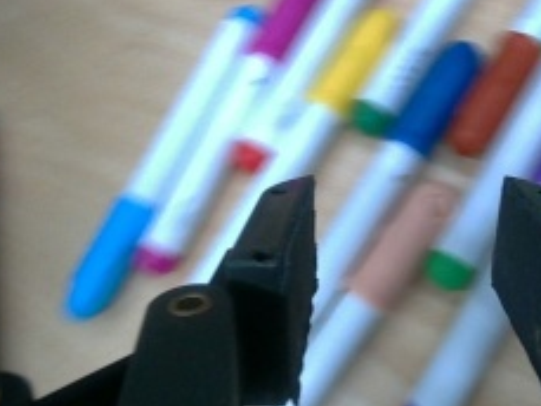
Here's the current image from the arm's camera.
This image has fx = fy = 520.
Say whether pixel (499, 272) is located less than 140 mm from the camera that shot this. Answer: Yep.
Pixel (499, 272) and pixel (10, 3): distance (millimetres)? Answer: 265 mm.
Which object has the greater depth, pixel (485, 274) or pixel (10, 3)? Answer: Pixel (10, 3).
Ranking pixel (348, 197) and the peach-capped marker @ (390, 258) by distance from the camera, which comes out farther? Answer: Pixel (348, 197).
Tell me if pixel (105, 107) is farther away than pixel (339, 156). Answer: Yep.
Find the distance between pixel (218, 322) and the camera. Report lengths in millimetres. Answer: 69 mm.
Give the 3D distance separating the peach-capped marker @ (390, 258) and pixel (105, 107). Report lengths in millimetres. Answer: 143 mm.
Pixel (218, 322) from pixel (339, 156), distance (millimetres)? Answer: 133 mm.
